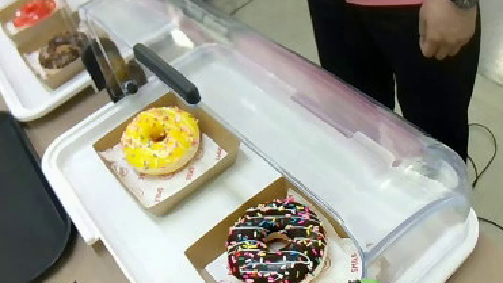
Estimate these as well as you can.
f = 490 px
Would a gripper entering from the right border of the photo reach the yellow donut sooner than one entering from the left border?
Options: yes | no
no
Which half of the picture (right or left) would you mask so that the yellow donut stays visible?
Options: right | left
right
